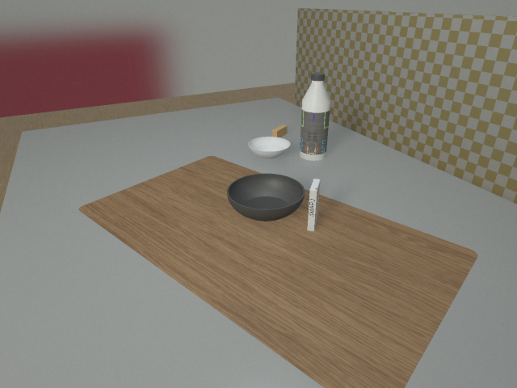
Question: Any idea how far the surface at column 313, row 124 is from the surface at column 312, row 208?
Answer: 12 inches

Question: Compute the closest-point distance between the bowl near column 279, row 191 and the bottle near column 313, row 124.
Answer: 7 inches

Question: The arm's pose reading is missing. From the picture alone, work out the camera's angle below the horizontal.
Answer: 28°

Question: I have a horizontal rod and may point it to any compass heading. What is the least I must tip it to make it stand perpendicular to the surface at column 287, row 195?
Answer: 47°

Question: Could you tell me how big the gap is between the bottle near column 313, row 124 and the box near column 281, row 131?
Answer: 4 inches

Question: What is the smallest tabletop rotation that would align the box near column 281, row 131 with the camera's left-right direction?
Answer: 57°

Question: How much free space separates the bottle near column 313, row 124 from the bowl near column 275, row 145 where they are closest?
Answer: 1 inch

